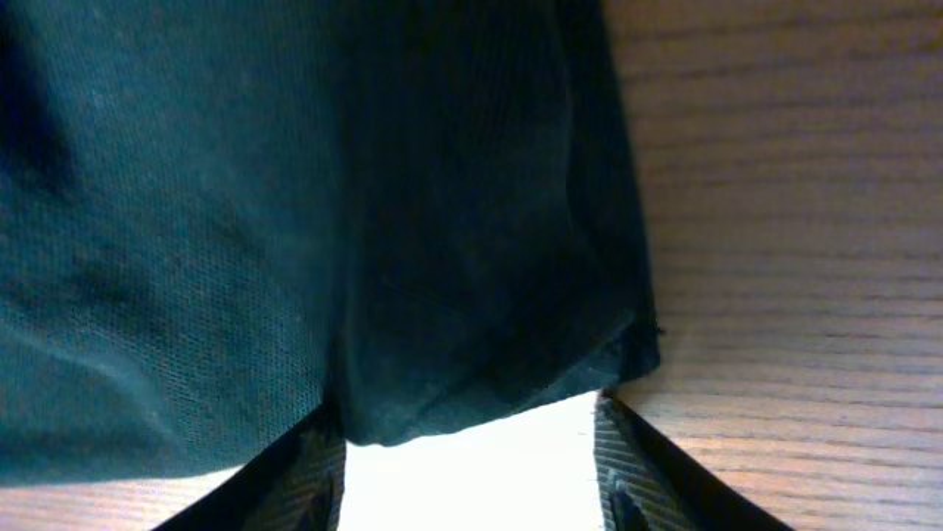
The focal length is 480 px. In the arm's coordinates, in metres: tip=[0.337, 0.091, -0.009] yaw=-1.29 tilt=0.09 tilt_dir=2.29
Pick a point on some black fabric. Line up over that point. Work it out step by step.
Black fabric: at (318, 201)
Going straight down, the gripper lands at: (468, 420)
Offset right in the picture ~ -0.023 m
Offset up in the picture ~ 0.049 m
Picture right, in the arm's axes = (cos(yaw), sin(yaw)) = (cos(-1.29), sin(-1.29)) = (0.277, -0.961)
Picture up, in the arm's axes = (-sin(yaw), cos(yaw)) = (0.961, 0.277)
Move = offset right * picture right + offset up * picture up = -0.023 * (0.277, -0.961) + 0.049 * (0.961, 0.277) = (0.041, 0.036) m
New position = tip + move = (0.337, 0.091) + (0.041, 0.036) = (0.378, 0.127) m
Distance to move = sqrt(0.041**2 + 0.036**2) = 0.055 m
Lined up to begin with (within 0.02 m)? 0.055 >= 0.02, so no
